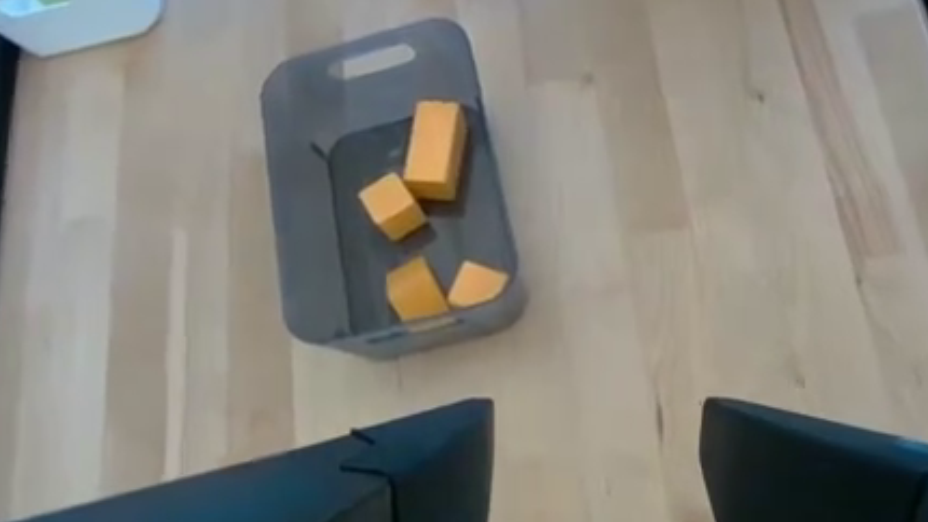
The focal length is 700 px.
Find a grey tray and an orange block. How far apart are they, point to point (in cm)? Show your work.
Grey tray: at (339, 117), depth ~ 51.2 cm
Orange block: at (439, 119), depth ~ 48.3 cm
Difference across the image ~ 7.8 cm
Depth difference = 51.2 - 48.3 = 2.9 cm
Total distance = sqrt(difference across the image**2 + depth difference**2) = sqrt(7.8**2 + 2.9**2) = 8.3 cm
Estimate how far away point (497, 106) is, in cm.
52.0
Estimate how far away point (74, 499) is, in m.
0.472
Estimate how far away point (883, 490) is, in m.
0.067
